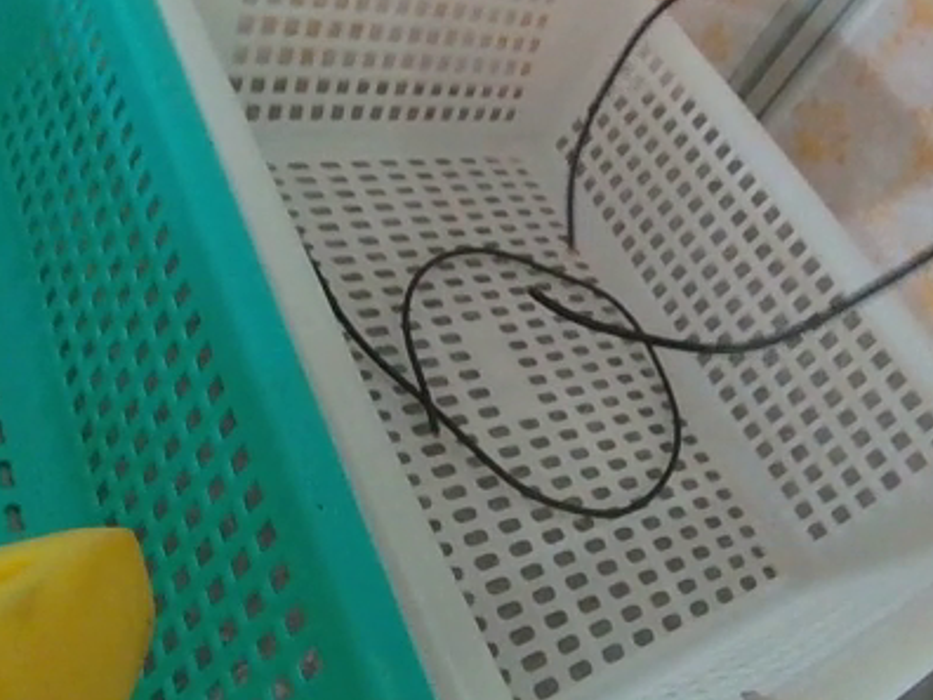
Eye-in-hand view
Prompt: Which way, left or right, should the teal basket located at x=69, y=357 be dragged across the image to reach the white basket located at x=844, y=522?
Response: right

Prompt: To be placed on the teal basket located at x=69, y=357, does the white basket located at x=844, y=522 have to go down or up in the frame?
Response: up

